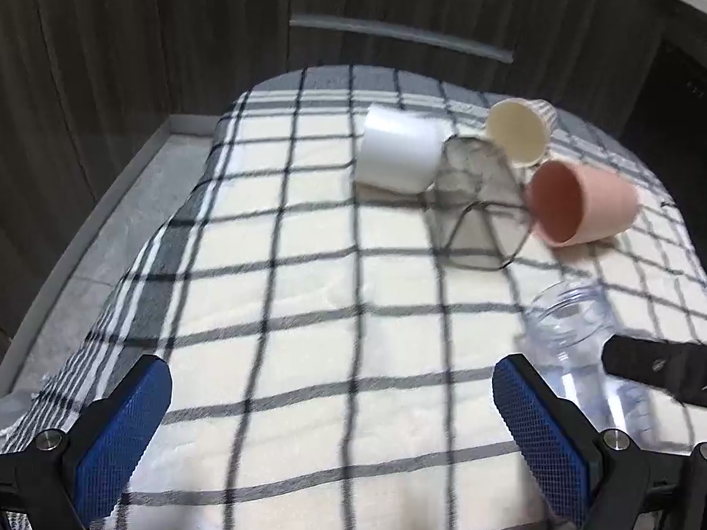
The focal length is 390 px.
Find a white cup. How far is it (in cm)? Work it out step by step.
Position in the image: (401, 147)
Opposite edges: (360, 141), (439, 161)
Apparent size = √((439 - 360)² + (161 - 141)²) = 81 px
Real size ≈ 6.4 cm
Distance from the camera = focal length × real size / apparent size = 390 × 6.4 / 81 = 30.8 cm
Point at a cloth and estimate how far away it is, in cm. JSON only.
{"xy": [330, 479], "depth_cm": 17.7}
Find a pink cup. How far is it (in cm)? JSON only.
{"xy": [578, 204], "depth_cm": 27.5}
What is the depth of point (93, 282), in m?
0.81
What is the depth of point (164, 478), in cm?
16.4
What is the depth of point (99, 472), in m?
0.06
